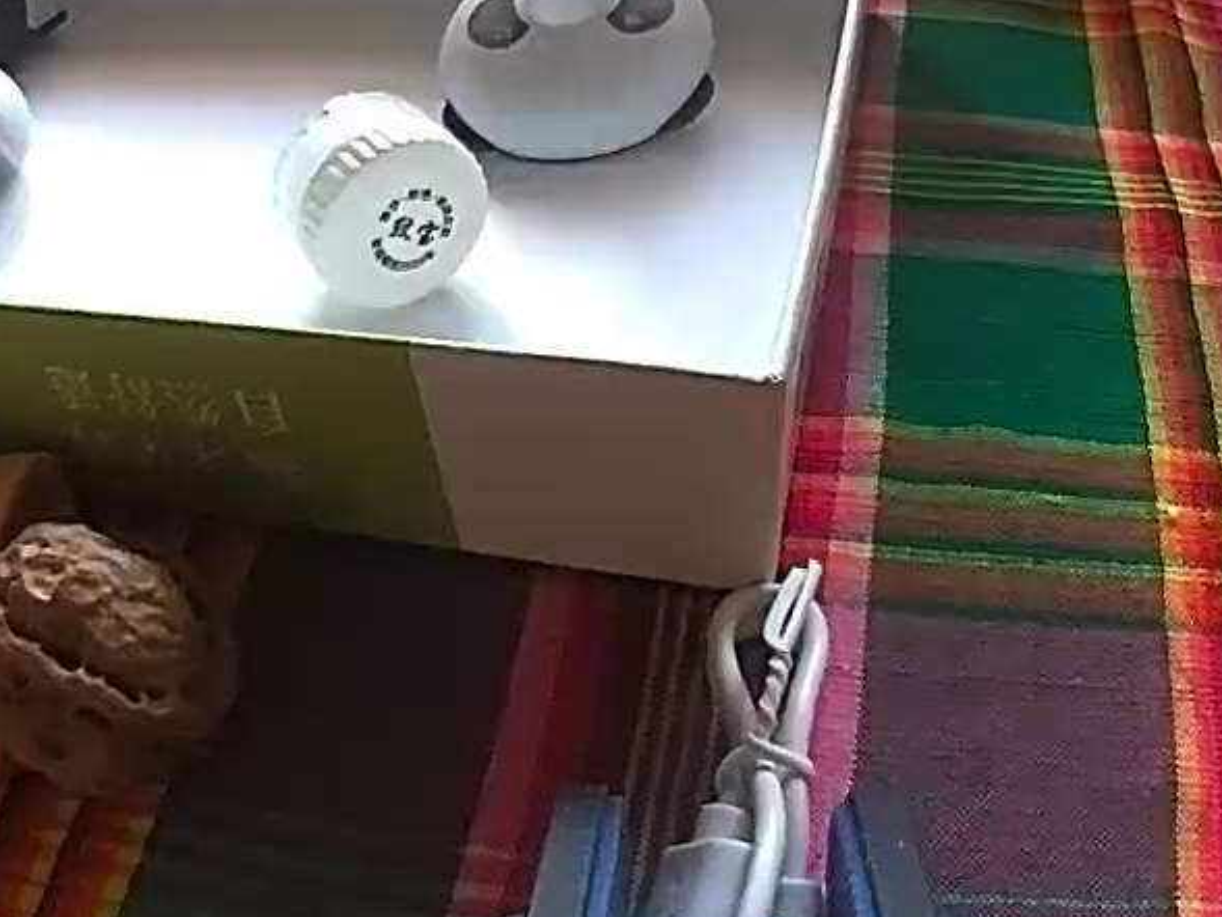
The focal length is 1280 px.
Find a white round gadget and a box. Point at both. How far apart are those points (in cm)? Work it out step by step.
White round gadget: pixel (382, 196), depth ≈ 16.4 cm
Box: pixel (590, 401), depth ≈ 12.5 cm
Difference across the image ≈ 4.5 cm
Depth difference = 16.4 - 12.5 = 3.9 cm
Total distance = sqrt(difference across the image^2 + depth difference^2) = sqrt(4.5^2 + 3.9^2) = 6.0 cm
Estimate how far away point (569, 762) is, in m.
0.14
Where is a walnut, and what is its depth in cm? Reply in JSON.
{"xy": [94, 654], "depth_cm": 11.8}
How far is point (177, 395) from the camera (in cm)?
13.6
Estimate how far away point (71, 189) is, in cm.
20.3
